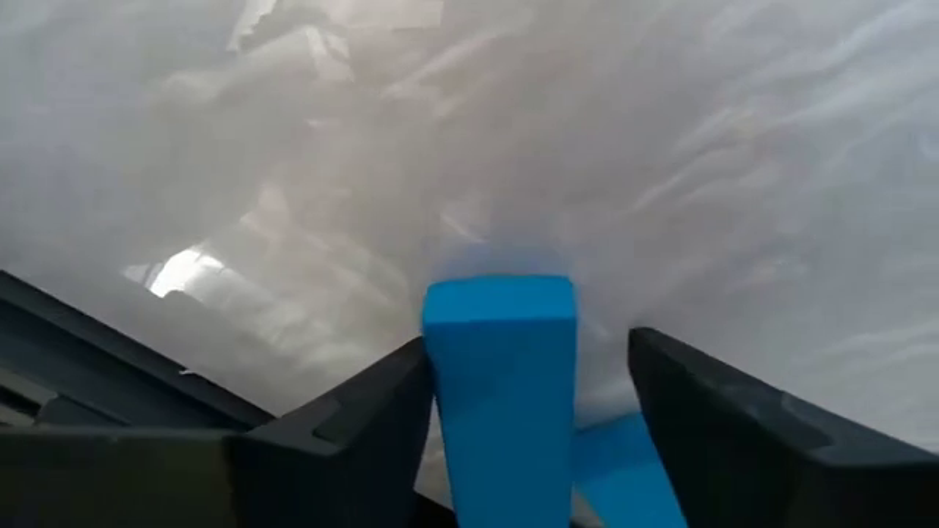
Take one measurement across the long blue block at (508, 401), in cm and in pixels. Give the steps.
True span ~ 2.6 cm
Opposite edges: (437, 401), (572, 401)
Span in pixels = 572 - 437 = 135 px
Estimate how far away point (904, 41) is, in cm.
6.8
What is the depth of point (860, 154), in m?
0.078
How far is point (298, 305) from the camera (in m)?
0.103
